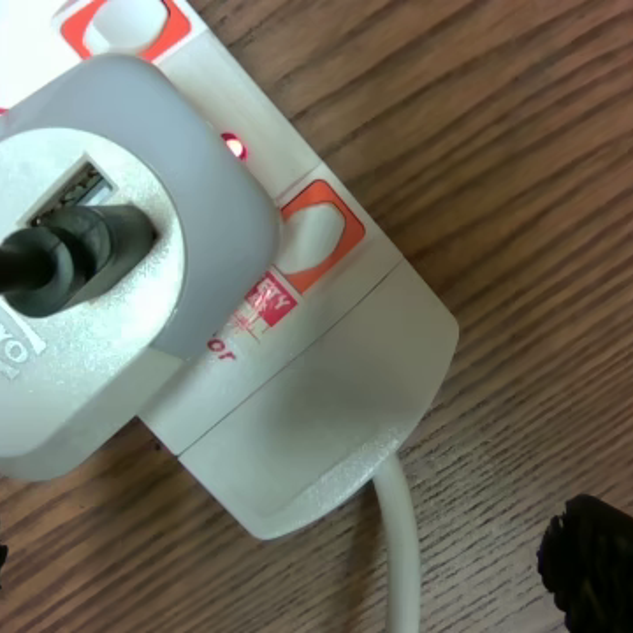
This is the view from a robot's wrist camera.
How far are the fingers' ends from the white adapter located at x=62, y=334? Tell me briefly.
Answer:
I'd put it at 1.8 in.
